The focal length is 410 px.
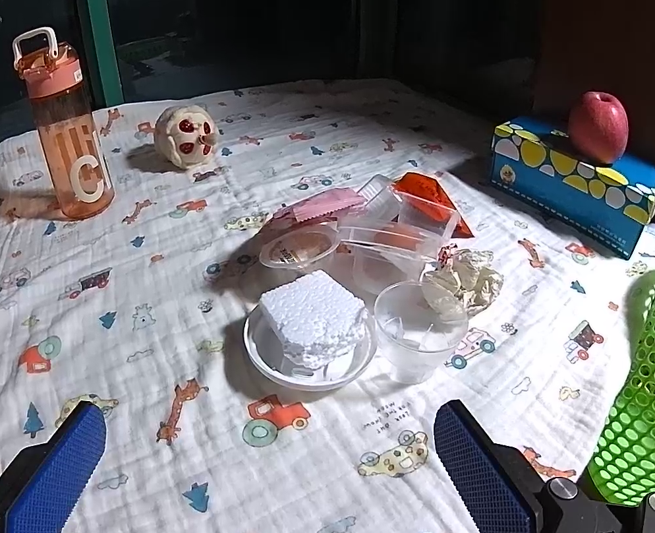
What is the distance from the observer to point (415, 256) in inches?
12.55

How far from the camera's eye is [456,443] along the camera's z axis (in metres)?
0.098

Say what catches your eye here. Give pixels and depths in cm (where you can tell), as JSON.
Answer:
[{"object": "crumpled paper ball", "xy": [462, 281], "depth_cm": 30.9}, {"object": "orange water bottle", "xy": [66, 132]}, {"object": "white foam block", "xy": [312, 314], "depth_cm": 27.6}, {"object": "white dish", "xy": [267, 360], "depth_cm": 26.5}, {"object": "orange wrapper", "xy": [429, 192], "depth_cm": 37.2}, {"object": "clear plastic cup", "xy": [419, 334]}]

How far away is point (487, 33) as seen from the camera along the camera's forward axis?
68.1cm

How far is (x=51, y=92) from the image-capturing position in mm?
324

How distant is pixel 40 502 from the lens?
2.30 inches

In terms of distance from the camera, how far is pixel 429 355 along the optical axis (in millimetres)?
291

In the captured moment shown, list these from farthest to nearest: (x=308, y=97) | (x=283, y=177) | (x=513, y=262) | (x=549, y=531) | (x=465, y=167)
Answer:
(x=308, y=97)
(x=465, y=167)
(x=283, y=177)
(x=513, y=262)
(x=549, y=531)

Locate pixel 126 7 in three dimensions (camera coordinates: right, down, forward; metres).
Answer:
(-0.313, -0.443, 0.516)

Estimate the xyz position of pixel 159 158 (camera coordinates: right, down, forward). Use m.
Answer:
(-0.244, -0.163, 0.548)

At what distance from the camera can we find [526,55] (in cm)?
63.2

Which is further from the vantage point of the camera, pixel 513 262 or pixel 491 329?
pixel 513 262

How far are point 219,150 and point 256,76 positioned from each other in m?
0.284

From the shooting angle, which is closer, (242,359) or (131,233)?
(242,359)

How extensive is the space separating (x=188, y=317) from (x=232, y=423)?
10.7 centimetres

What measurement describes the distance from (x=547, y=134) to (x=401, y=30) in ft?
1.826

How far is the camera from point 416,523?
7.55 inches

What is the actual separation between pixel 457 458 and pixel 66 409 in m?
0.265
